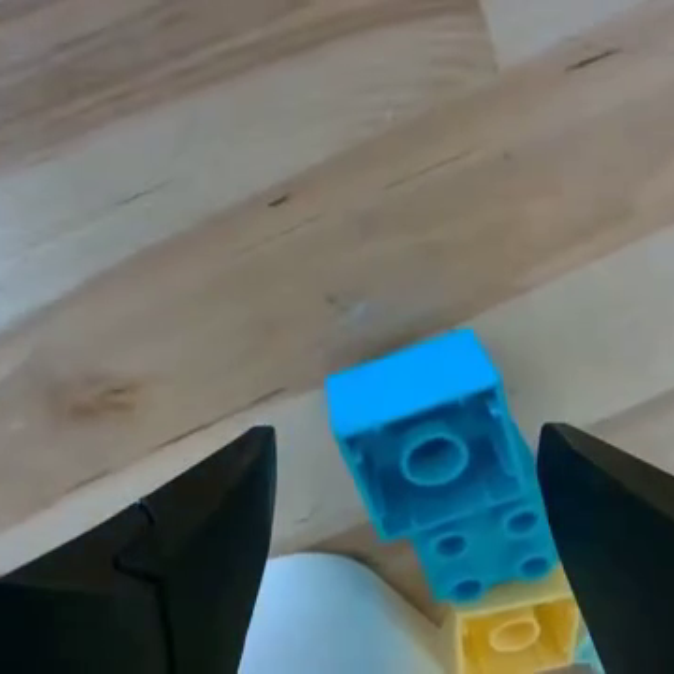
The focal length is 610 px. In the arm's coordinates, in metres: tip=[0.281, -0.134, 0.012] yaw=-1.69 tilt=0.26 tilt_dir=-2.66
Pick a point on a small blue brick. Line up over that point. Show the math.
Small blue brick: at (435, 452)
Spot straight below the gripper: (409, 431)
Offset right in the image: about 0.006 m
Offset up in the image: about -0.008 m
Image right, in the arm's axes = (cos(yaw), sin(yaw)) = (cos(-1.69), sin(-1.69)) = (-0.119, -0.993)
Image up, in the arm's axes = (-sin(yaw), cos(yaw)) = (0.993, -0.119)
Move = offset right * image right + offset up * image up = 0.006 * (-0.119, -0.993) + (-0.008) * (0.993, -0.119) = (-0.009, -0.005) m
New position = tip + move = (0.281, -0.134) + (-0.009, -0.005) = (0.272, -0.139) m
Length of the move = sqrt((-0.009)^2 + (-0.005)^2) = 0.010 m
Lined up before the move (within 0.02 m)? 0.010 < 0.02, so yes
